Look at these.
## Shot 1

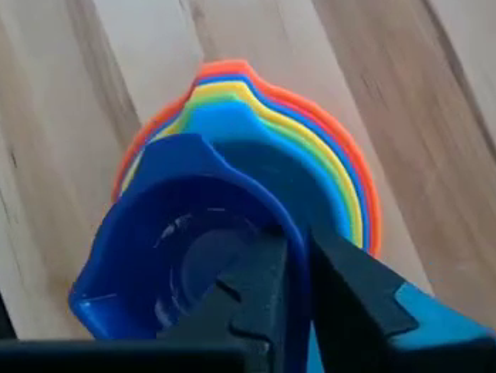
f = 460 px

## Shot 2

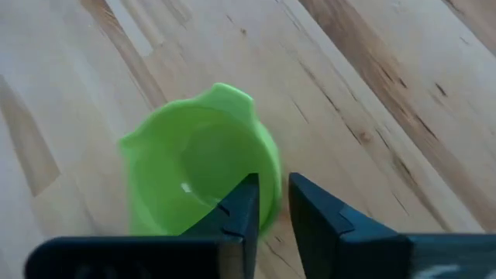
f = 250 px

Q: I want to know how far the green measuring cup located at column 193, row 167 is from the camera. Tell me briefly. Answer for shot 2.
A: That's 0.126 m.
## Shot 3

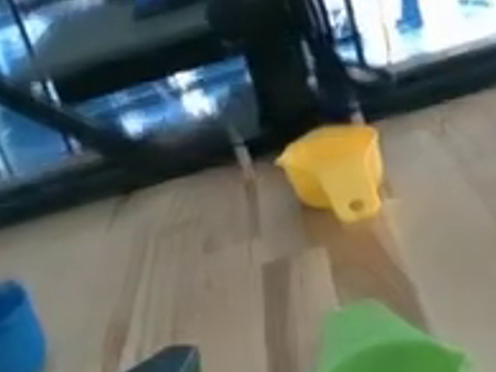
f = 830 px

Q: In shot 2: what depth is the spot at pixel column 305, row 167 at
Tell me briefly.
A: It's 0.124 m away.
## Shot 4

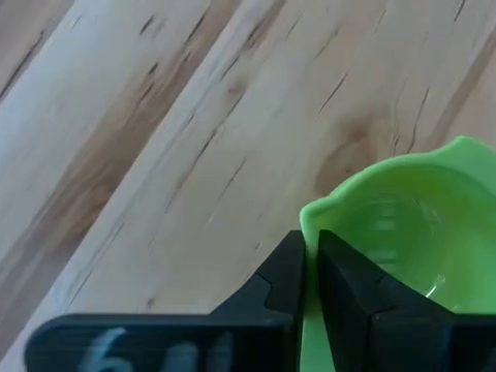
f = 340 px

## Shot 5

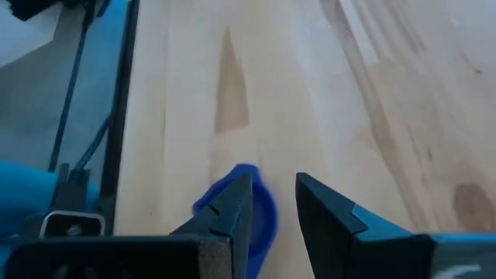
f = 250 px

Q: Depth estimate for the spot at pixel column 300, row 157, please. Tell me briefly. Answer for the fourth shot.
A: 0.124 m.
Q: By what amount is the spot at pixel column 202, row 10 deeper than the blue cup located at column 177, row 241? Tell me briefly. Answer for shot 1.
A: Just about 0.074 m.
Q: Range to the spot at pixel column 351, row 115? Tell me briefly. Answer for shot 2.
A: It's roughly 0.118 m from the lens.
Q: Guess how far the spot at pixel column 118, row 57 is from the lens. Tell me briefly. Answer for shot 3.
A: That's 1.147 m.
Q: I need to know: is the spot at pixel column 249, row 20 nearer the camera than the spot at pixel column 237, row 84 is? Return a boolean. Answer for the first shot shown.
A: false
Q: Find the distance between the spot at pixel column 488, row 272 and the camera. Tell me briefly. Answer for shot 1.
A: I'd say 0.184 m.
